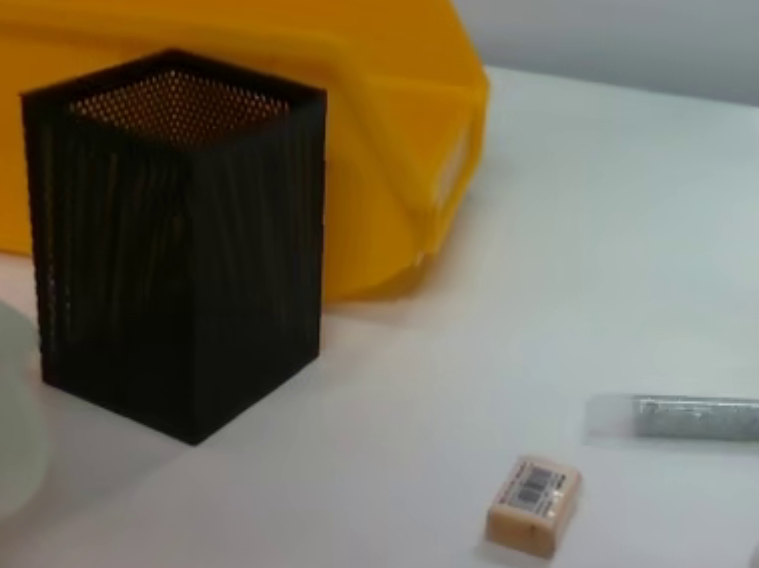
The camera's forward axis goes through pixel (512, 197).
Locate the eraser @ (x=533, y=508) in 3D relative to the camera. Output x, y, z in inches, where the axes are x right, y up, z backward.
0.3, -3.8, -14.9

